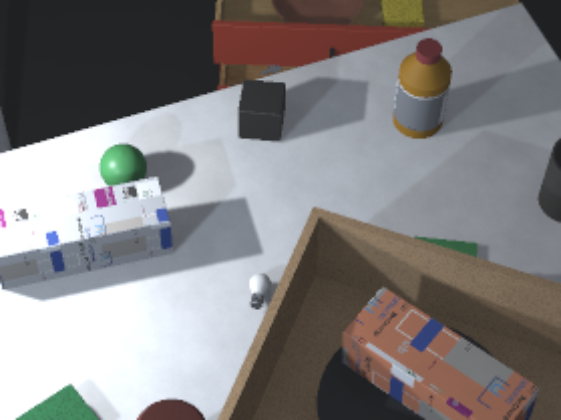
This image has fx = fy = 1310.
Q1. the depth at point column 190, row 25? Roughly is fine.
A1. about 2.8 m

Q2. distance camera the ball seen at column 123, row 165
Roughly is fine.
A2. about 1.5 m

Q3. Guess how far point column 328, row 220 is from the lens. Roughly is fine.
A3. about 1.4 m

Q4. What's the depth of point column 83, row 404 in this frame? Roughly is fine.
A4. about 1.4 m

Q5. Point column 77, row 123 — depth? Roughly is fine.
A5. about 2.6 m

Q6. Depth ordering question: point column 447, row 71 in front of point column 437, row 384 relative to the camera? True or false?
A6. false

Q7. Checking: how far is point column 173, row 25 from my camera right now? Roughly is fine.
A7. about 2.8 m

